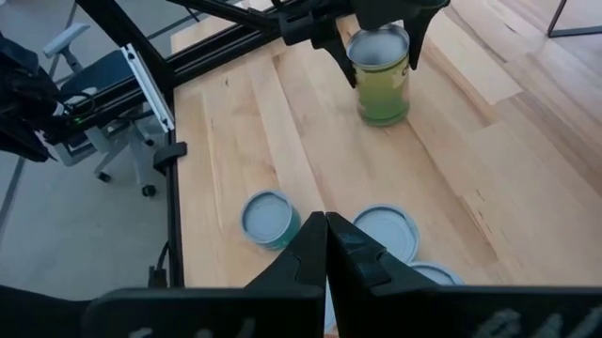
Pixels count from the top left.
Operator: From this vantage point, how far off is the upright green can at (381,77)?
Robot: 328mm
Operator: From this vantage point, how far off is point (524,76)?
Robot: 370mm
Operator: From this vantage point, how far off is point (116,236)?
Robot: 1569mm
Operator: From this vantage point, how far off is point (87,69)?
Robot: 1596mm
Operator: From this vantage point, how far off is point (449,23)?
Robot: 452mm
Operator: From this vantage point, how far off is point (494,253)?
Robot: 289mm
